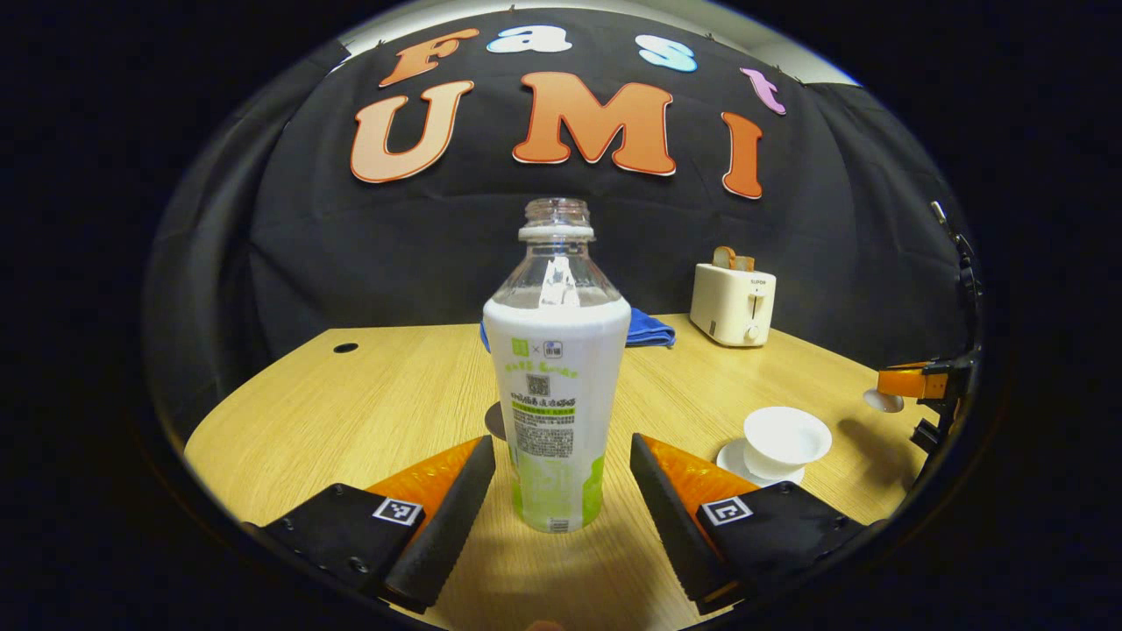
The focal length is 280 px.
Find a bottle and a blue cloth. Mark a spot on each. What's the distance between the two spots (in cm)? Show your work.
Bottle: pixel (555, 312), depth ≈ 9.4 cm
Blue cloth: pixel (649, 334), depth ≈ 52.4 cm
Offset in the image plane ≈ 17.5 cm
Depth offset = 52.4 - 9.4 = 43.0 cm
Total distance = sqrt(offset in the image plane^2 + depth offset^2) = sqrt(17.5^2 + 43.0^2) = 46.4 cm
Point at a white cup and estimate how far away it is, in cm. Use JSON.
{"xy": [773, 458], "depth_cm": 13.3}
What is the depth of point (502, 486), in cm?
18.8
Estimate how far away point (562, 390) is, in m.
0.101
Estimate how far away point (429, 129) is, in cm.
45.1
